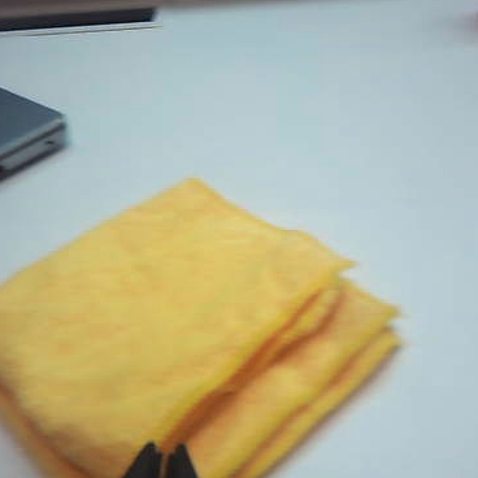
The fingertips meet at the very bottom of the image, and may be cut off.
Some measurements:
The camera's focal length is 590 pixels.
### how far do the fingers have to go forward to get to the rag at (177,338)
0.124 m

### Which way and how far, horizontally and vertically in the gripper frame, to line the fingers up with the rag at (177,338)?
left by 0.012 m / down by 0.081 m

